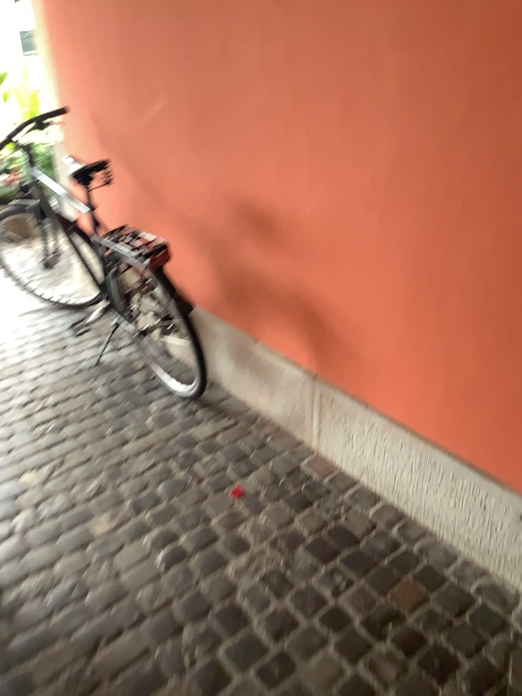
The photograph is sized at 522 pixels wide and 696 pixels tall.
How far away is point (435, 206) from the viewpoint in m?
1.48

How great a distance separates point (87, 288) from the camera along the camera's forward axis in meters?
3.35

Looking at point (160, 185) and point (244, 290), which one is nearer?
point (244, 290)

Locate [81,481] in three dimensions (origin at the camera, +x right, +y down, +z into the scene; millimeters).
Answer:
(-658, 520, 2131)

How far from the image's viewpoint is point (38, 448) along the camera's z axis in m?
2.31

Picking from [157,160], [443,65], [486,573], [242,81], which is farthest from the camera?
[157,160]

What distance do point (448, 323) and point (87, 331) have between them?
2.19 m

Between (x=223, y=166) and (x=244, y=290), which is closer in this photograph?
(x=223, y=166)

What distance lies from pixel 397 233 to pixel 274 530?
3.35 feet

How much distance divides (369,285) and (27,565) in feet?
4.48

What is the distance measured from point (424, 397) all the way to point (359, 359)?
10.2 inches

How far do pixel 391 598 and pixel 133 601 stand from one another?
746 mm

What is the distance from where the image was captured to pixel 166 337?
2.37 m

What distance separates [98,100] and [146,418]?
4.81 ft

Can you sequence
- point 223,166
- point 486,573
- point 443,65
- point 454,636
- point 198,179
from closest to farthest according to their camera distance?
point 443,65
point 454,636
point 486,573
point 223,166
point 198,179

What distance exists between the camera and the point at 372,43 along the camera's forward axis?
1462 millimetres

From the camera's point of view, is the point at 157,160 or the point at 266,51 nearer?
the point at 266,51

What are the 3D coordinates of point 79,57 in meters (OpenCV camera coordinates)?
(-0.83, -1.30, 2.65)

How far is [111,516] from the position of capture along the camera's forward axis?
6.46 ft

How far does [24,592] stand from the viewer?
171 centimetres

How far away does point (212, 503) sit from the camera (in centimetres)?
202

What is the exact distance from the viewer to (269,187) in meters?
1.95

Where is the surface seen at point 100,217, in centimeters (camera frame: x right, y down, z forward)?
(-79, -61, 287)
